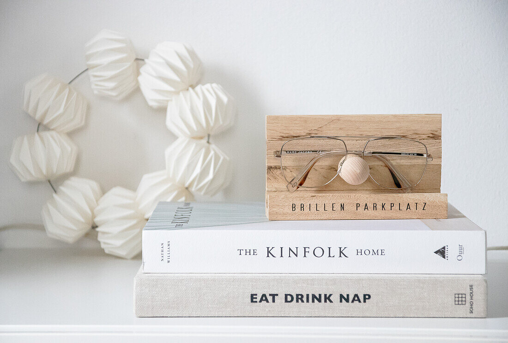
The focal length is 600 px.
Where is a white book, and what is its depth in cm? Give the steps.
Position in the image: (309, 296)
Edge pixels: (134, 296), (484, 296)
Size in the image = 484 − 134 = 350 px
Real size ≈ 27.3 cm
Depth = focal length × real size ÷ size in the image = 600 × 27.3 ÷ 350 = 46.8 cm
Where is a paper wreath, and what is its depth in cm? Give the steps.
Position in the image: (153, 188)
Edge pixels: (41, 212), (202, 72)
Size in the image = √((202 − 41)² + (212 − 72)²) = 213 px
Real size ≈ 21.9 cm
Depth = focal length × real size ÷ size in the image = 600 × 21.9 ÷ 213 = 61.7 cm
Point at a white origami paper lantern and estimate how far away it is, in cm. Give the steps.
Position in the image: (119, 222)
Edge pixels: (115, 187), (123, 257)
Size in the image = √((123 − 115)² + (257 − 187)²) = 70 px
Real size ≈ 7.3 cm
Depth = focal length × real size ÷ size in the image = 600 × 7.3 ÷ 70 = 62.6 cm
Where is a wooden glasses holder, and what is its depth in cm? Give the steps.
Position in the image: (344, 192)
Edge pixels: (266, 170), (440, 170)
Size in the image = 440 − 266 = 174 px
Real size ≈ 14.7 cm
Depth = focal length × real size ÷ size in the image = 600 × 14.7 ÷ 174 = 50.7 cm
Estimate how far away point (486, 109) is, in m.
0.647
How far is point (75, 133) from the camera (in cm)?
65.1
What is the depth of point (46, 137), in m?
0.622
